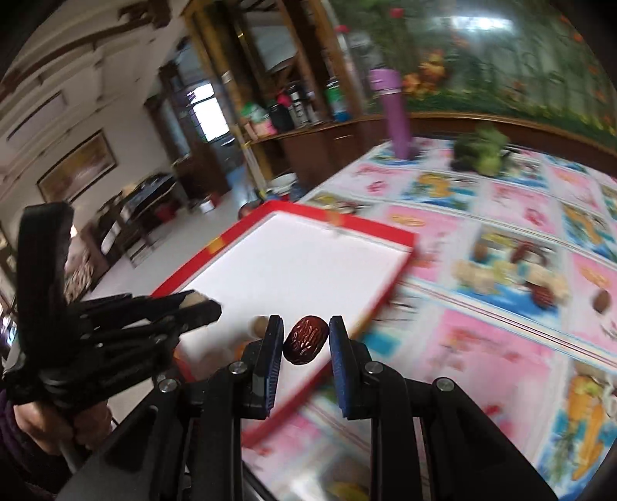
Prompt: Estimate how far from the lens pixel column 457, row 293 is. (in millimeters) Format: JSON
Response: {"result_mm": 195}

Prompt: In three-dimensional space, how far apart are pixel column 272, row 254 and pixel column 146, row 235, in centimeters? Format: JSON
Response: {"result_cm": 346.3}

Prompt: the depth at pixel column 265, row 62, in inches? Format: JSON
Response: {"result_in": 66.0}

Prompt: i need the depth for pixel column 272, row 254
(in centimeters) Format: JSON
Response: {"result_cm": 32.6}

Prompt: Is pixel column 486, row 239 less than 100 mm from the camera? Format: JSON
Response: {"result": false}

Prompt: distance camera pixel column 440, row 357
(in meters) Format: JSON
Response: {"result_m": 0.157}

